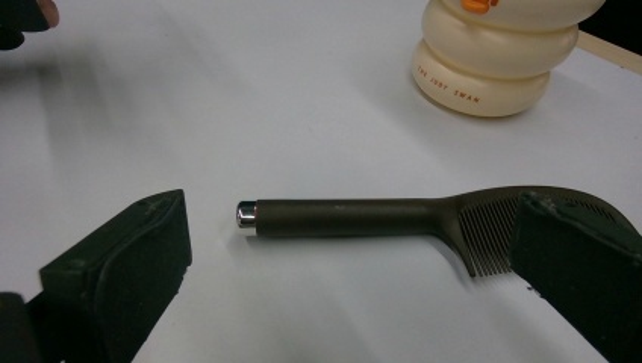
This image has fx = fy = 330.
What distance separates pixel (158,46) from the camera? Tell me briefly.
The camera sees pixel (158,46) at a depth of 30.5 centimeters.
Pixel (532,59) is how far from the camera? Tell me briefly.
Pixel (532,59) lies at roughly 20.5 centimeters from the camera.
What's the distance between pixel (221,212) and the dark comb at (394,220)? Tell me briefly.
The Euclidean distance from pixel (221,212) to the dark comb at (394,220) measures 9.5 centimeters.
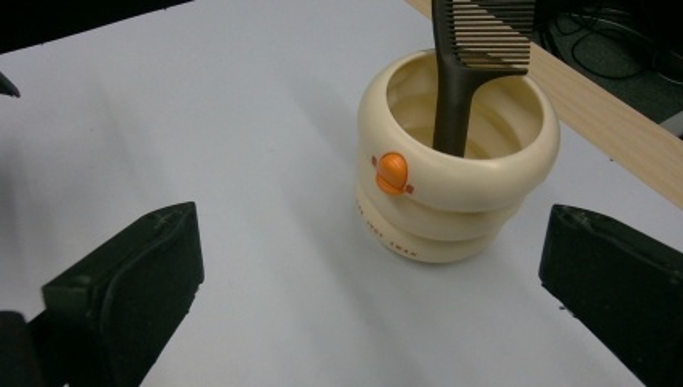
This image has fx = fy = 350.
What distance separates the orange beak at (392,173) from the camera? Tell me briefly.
The camera sees the orange beak at (392,173) at a depth of 16.3 centimeters.
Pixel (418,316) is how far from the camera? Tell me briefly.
Pixel (418,316) lies at roughly 21.3 centimeters from the camera.
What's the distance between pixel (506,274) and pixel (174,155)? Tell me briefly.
The Euclidean distance from pixel (506,274) to pixel (174,155) measures 26.3 centimeters.
